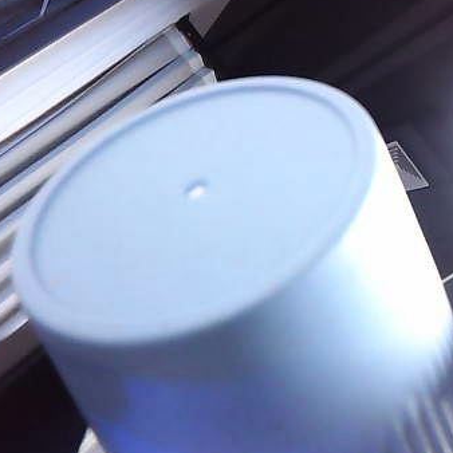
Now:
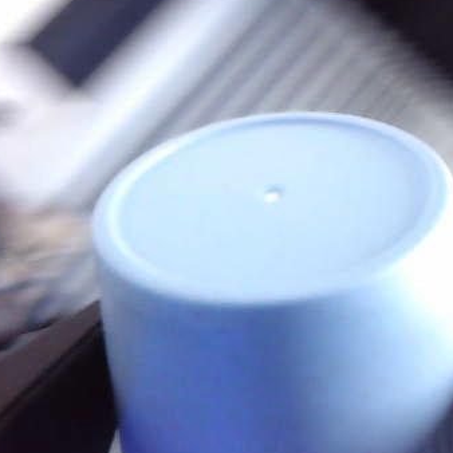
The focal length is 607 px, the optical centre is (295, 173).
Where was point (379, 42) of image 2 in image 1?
hidden
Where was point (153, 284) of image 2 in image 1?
moved
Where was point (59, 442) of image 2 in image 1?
on the gripper
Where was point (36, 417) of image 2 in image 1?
on the gripper
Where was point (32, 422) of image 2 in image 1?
on the gripper
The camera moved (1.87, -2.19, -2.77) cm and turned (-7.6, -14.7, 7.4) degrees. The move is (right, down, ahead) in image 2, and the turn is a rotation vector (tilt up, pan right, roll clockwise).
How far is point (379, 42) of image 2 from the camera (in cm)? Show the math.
Match in image 1: hidden, so can't triangulate
Depth ~ 189.0 cm
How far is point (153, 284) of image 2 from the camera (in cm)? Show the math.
Match in image 1: it moved, so can't triangulate
Depth ~ 8.3 cm
